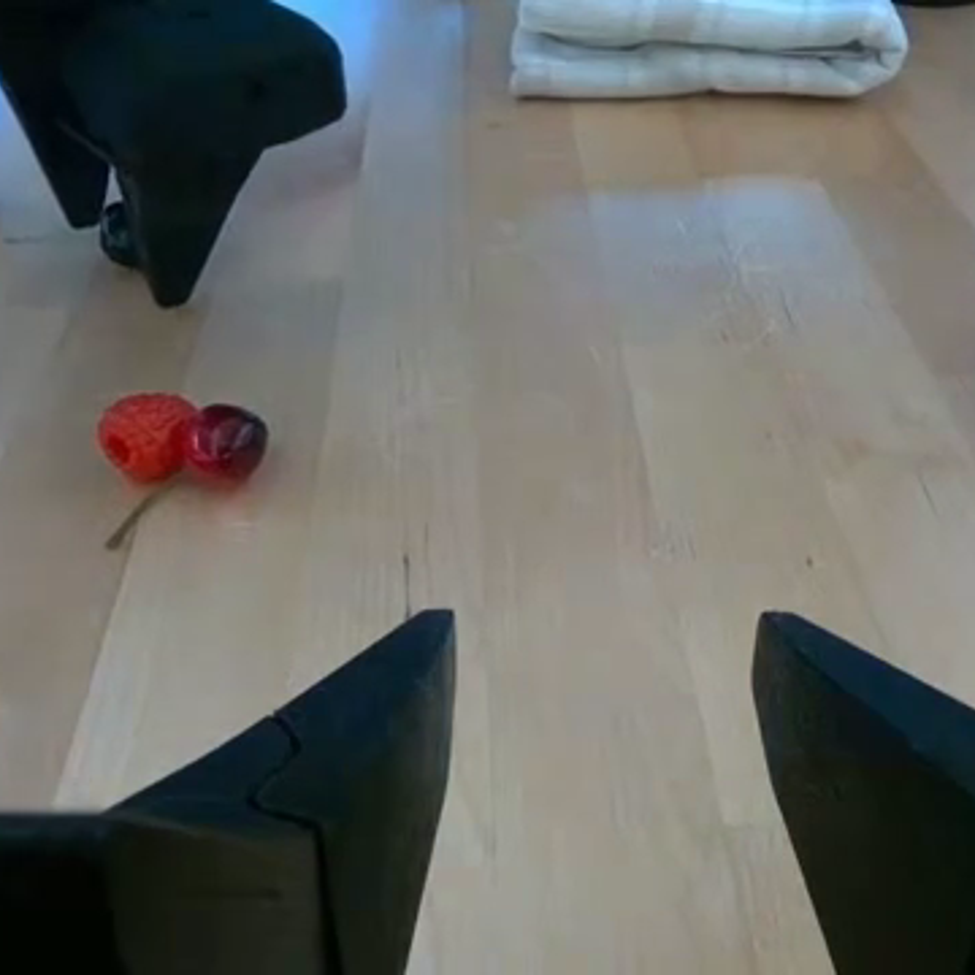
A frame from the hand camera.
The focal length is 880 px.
For a person standing where the camera is and facing the same way, which hand, left or right, is farther from the red raspberry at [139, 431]?
right
Viewed in portrait after an anticlockwise quarter-turn, does the red raspberry lie toward the top or bottom?
bottom
Is the red cherry at [226, 434] neither right of the centre nor in the exact middle of the photo?
yes
